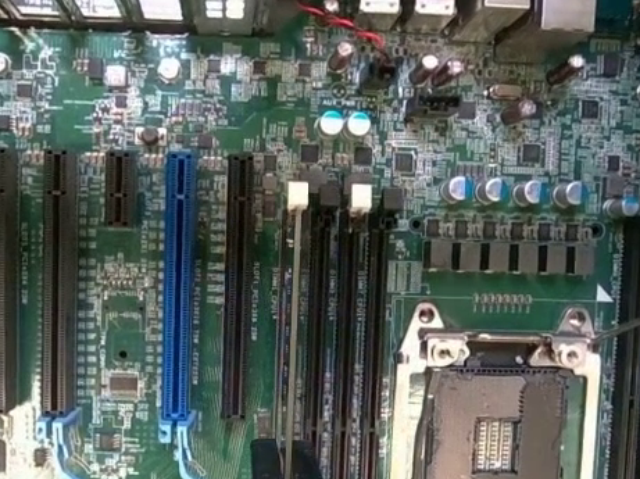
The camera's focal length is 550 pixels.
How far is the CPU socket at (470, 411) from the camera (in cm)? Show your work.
Real size ≈ 7.7 cm
Edges: (393, 407), (599, 420)
Apparent size = √((599 − 393)² + (420 − 407)²) = 206 px
Distance = focal length × real size ÷ apparent size = 550 × 7.7 ÷ 206 = 20.6 cm
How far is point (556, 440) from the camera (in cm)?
19.9
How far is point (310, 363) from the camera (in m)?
0.194
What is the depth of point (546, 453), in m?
0.199
